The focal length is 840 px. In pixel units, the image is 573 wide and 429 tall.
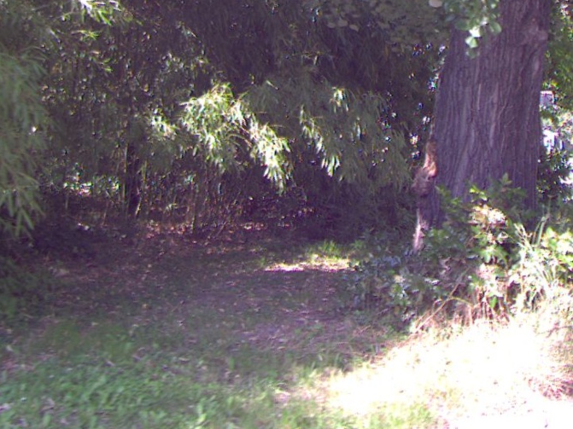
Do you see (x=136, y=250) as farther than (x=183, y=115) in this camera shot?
Yes

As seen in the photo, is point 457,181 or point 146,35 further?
point 146,35

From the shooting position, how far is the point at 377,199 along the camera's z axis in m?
13.3

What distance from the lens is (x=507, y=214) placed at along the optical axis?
6130mm

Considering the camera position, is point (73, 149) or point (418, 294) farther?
point (73, 149)

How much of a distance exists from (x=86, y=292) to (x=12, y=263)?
2.99ft

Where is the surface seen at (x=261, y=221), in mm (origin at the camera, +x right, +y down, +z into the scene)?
(-375, 86, 12341)

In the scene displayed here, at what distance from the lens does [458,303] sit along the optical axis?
5578mm

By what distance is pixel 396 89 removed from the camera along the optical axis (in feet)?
44.8

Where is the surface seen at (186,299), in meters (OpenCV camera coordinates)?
(-0.77, 0.63, 6.49)

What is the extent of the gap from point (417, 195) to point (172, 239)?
3.67 meters

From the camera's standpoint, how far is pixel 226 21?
10018 mm

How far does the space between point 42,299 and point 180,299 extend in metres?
1.03

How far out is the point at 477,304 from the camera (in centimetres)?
599

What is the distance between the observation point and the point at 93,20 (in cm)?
913

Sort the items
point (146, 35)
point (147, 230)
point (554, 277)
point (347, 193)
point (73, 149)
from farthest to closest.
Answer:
point (347, 193) → point (146, 35) → point (147, 230) → point (73, 149) → point (554, 277)

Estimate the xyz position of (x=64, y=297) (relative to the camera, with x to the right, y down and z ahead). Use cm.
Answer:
(-169, 60, 642)

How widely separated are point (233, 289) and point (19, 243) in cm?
217

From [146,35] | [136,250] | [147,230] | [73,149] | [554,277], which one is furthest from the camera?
[146,35]

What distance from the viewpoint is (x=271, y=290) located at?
7.05 metres

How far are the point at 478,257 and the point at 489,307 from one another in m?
0.35

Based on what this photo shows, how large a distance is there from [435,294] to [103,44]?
19.1 ft

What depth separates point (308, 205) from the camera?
44.4ft
